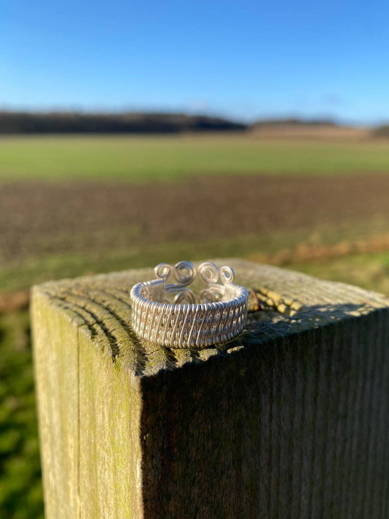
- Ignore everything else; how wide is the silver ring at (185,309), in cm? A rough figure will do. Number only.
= 2
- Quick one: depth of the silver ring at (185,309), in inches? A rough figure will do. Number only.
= 5
